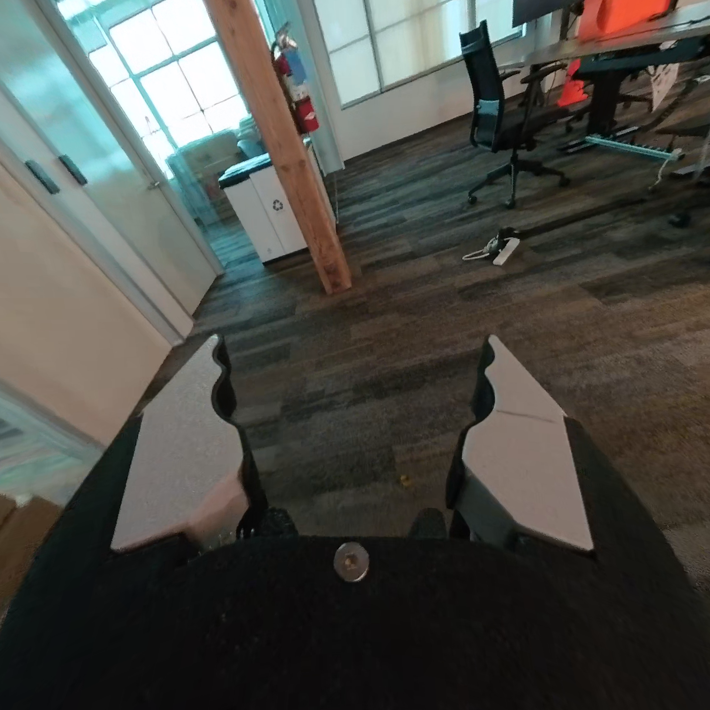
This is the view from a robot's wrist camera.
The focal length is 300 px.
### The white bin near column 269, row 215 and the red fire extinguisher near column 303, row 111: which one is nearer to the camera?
The red fire extinguisher

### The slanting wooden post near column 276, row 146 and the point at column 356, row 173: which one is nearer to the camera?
The slanting wooden post near column 276, row 146

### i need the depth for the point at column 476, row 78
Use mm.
About 2032 mm

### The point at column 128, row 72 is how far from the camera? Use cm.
About 463.2 cm

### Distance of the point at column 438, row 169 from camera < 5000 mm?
Yes

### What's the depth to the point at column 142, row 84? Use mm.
About 4742 mm

